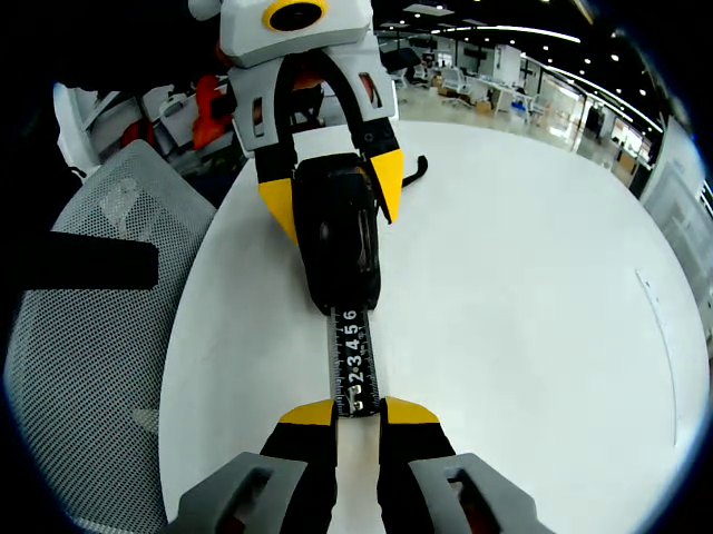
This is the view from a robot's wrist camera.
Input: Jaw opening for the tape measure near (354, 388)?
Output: Around 0.023m.
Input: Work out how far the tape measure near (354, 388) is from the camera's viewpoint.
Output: Around 0.114m.
